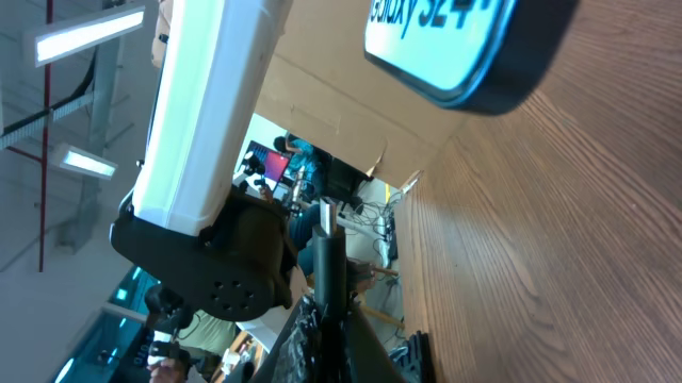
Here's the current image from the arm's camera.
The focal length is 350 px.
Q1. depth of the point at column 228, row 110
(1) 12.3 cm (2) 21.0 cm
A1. (2) 21.0 cm

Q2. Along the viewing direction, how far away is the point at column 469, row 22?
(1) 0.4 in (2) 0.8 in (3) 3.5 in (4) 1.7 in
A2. (4) 1.7 in

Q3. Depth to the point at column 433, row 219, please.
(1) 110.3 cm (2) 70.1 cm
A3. (2) 70.1 cm

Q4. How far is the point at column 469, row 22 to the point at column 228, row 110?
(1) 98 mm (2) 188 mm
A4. (2) 188 mm

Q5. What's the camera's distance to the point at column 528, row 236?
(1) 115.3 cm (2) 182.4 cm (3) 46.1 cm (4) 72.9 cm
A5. (3) 46.1 cm

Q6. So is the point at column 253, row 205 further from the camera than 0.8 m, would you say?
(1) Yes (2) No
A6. (2) No

